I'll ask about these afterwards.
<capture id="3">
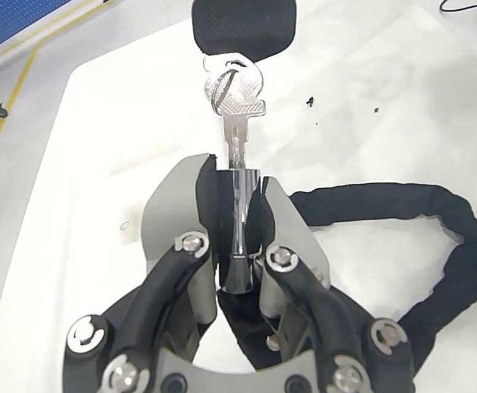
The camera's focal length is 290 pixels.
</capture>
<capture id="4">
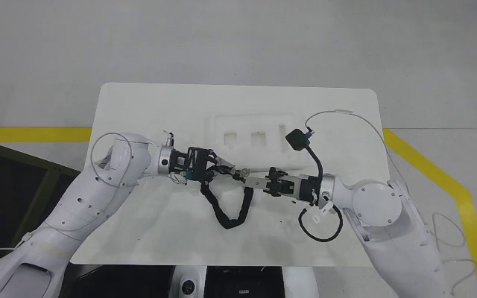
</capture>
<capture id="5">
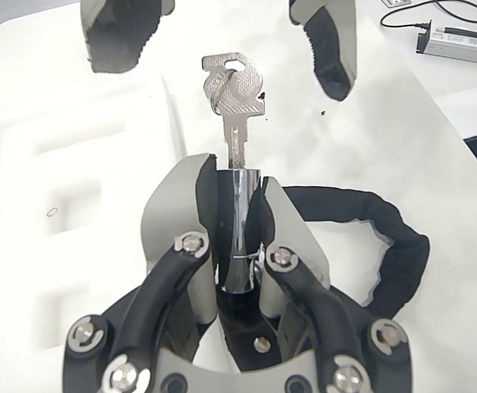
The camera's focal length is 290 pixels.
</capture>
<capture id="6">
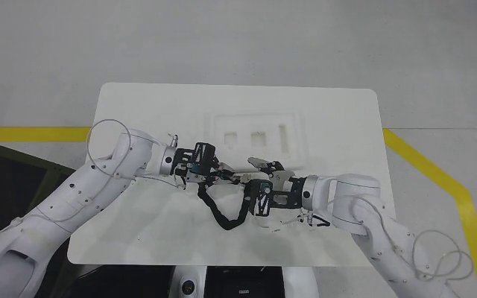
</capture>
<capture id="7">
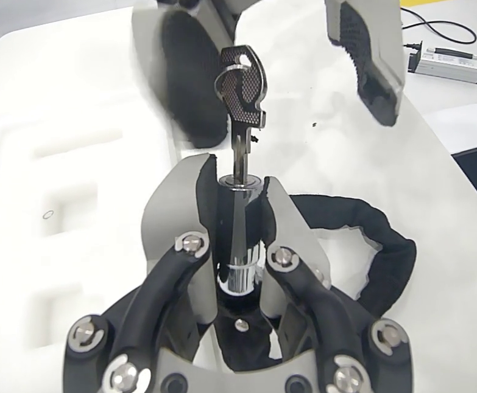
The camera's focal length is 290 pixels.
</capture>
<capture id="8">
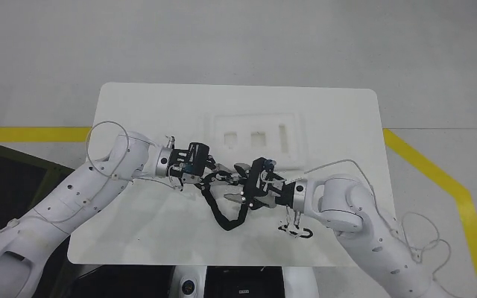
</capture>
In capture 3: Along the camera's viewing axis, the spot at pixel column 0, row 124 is two thousand fifty-three millimetres out.
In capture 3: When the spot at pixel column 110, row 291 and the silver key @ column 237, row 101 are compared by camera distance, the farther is the spot at pixel column 110, row 291.
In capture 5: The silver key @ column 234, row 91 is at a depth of one hundred twelve millimetres.
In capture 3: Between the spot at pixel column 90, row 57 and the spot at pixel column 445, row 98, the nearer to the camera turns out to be the spot at pixel column 445, row 98.
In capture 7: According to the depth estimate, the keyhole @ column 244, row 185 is one hundred sixteen millimetres from the camera.
